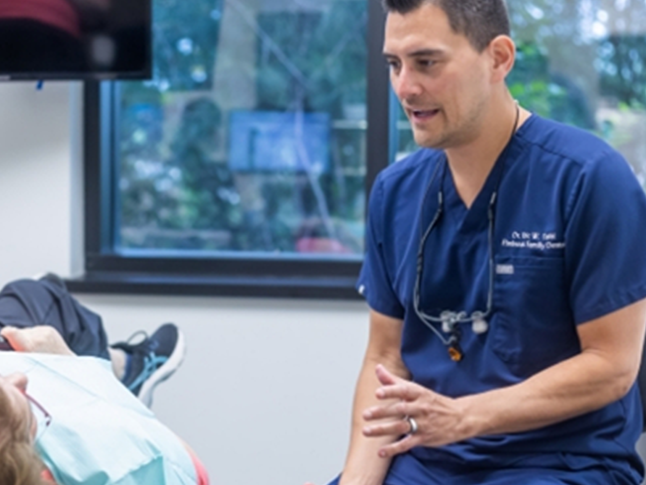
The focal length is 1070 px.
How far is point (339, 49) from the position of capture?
2.70 metres

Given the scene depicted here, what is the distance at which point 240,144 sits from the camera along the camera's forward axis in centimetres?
275

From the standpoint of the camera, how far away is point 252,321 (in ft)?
8.48

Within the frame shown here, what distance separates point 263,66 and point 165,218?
0.47 meters

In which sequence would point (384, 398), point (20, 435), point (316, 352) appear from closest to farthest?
point (20, 435) < point (384, 398) < point (316, 352)

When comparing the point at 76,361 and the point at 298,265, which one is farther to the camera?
the point at 298,265

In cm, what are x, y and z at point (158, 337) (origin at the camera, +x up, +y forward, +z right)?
(-20, 228, -35)

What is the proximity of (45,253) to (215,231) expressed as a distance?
44cm

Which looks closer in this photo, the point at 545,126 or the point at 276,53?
the point at 545,126

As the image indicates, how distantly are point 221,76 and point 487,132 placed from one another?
1.26m

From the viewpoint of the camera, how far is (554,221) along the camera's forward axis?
60.4 inches

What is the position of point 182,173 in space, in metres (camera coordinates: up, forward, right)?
(0.18, 2.78, -0.36)

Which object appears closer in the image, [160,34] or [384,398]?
[384,398]

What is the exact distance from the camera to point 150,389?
201 centimetres

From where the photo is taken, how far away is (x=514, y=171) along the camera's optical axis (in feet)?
5.20

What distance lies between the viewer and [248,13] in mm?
2714

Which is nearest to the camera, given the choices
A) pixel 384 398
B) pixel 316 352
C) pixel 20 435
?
pixel 20 435

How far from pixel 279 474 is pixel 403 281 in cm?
108

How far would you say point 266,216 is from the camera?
9.07 ft

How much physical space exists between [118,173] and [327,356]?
0.75 meters

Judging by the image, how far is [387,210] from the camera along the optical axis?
5.69ft

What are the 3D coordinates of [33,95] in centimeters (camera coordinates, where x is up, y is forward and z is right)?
(36, 260, -71)

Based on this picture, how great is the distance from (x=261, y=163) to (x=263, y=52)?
282 mm
